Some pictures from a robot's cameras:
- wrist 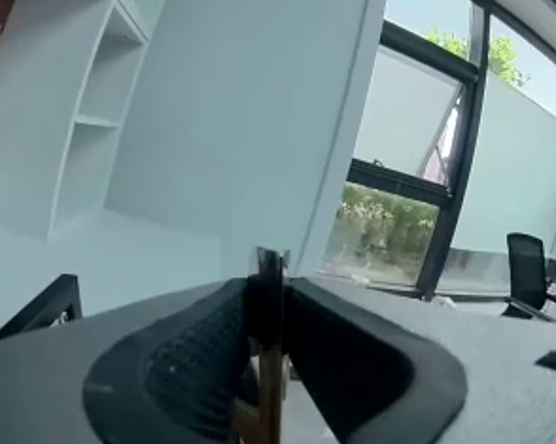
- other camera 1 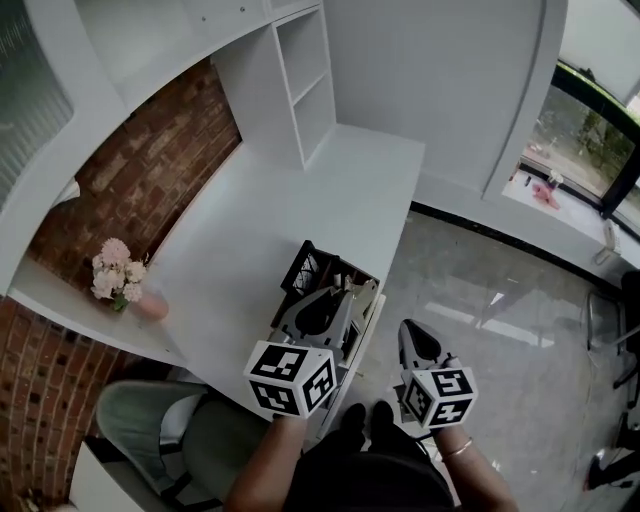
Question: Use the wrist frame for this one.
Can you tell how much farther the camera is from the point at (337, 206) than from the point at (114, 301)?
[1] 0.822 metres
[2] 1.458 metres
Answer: 1

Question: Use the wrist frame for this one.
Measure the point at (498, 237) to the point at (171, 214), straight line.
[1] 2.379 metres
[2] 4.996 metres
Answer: 1

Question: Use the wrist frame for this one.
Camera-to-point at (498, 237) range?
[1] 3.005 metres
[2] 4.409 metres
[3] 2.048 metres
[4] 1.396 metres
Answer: 3

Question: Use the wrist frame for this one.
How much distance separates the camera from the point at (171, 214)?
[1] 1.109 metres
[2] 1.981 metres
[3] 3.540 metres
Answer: 1

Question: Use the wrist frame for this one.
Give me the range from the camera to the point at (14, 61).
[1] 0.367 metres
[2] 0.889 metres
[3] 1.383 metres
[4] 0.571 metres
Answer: 1

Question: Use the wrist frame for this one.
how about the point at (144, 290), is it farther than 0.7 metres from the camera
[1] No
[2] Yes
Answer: 1

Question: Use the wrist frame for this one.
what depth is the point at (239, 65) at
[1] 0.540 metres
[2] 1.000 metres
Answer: 2

